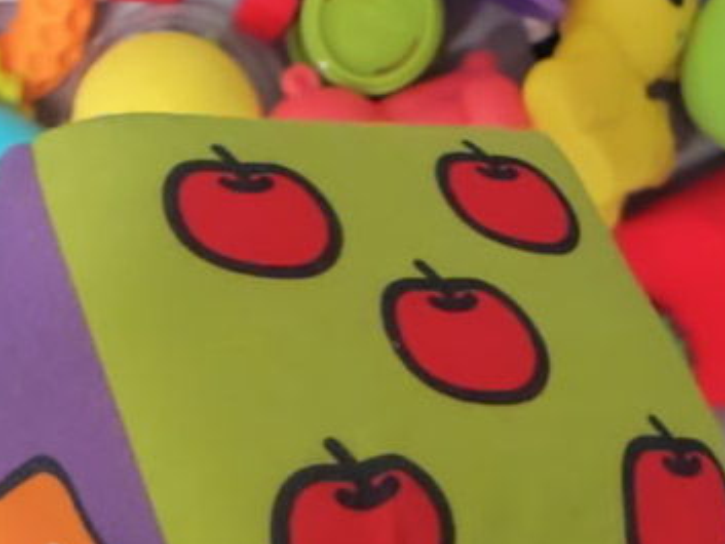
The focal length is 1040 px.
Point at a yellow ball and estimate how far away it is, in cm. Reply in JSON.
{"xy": [153, 72], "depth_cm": 31.8}
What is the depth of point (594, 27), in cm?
32.8
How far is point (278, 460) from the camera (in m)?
0.105
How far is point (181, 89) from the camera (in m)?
0.320
